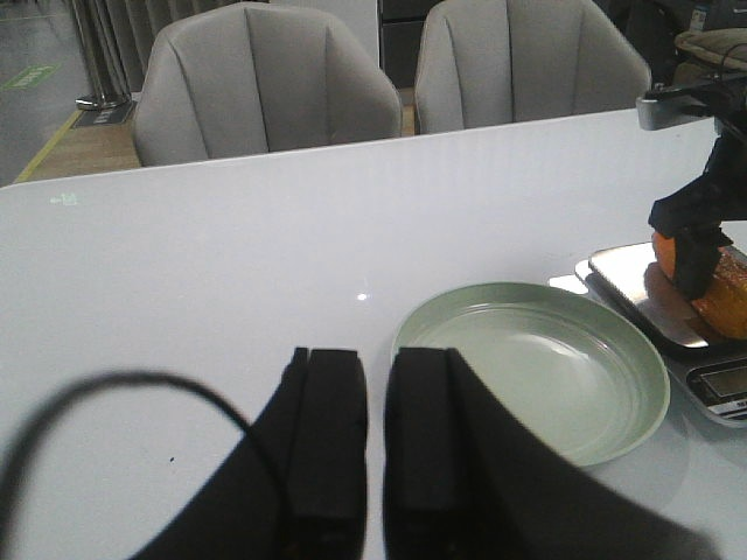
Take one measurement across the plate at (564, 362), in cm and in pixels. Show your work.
True size: about 19.4 cm
Opposite edges: (444, 294), (656, 426)
Apparent size = sqrt((656 - 444)^2 + (426 - 294)^2) = 250 px
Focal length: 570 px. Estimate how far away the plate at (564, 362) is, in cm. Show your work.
Distance from the camera = focal length * true size / apparent size = 570 * 19.4 / 250 = 44.2 cm
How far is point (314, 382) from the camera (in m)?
0.100
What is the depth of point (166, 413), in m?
0.438
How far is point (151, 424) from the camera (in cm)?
43.0
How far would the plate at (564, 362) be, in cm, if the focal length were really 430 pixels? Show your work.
Distance from the camera = focal length * true size / apparent size = 430 * 19.4 / 250 = 33.4 cm
